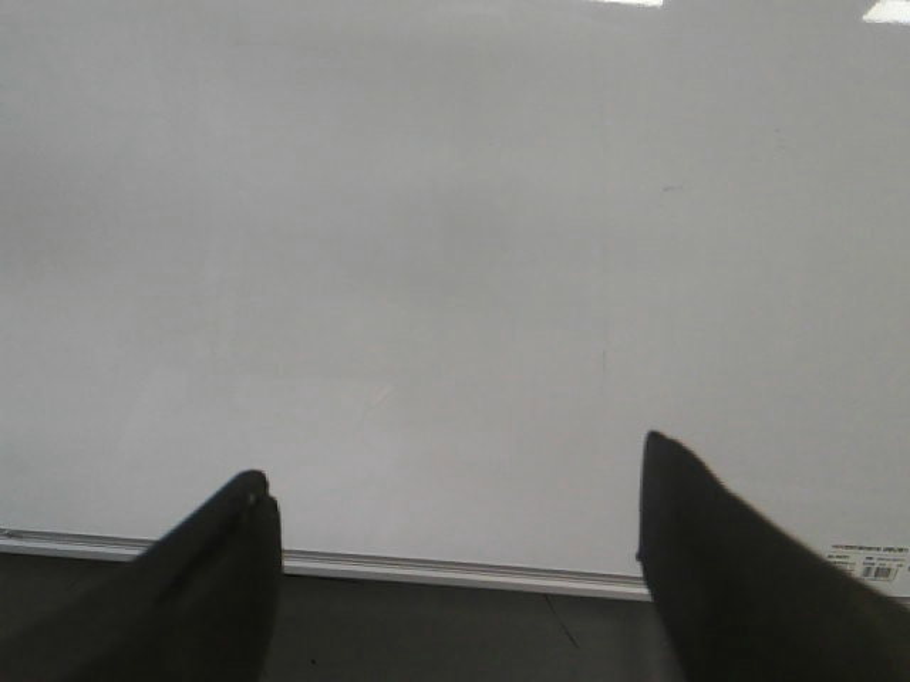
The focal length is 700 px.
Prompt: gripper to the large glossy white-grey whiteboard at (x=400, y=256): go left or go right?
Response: Left.

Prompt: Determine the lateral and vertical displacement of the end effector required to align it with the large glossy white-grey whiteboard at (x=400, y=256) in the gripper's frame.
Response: Left 0.031 meters; down 0.023 meters.

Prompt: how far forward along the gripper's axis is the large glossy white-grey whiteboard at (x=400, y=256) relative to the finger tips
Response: 0.255 meters.

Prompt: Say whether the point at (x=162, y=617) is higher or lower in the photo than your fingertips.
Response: Lower.

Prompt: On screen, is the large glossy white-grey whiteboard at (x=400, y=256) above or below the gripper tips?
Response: Above.

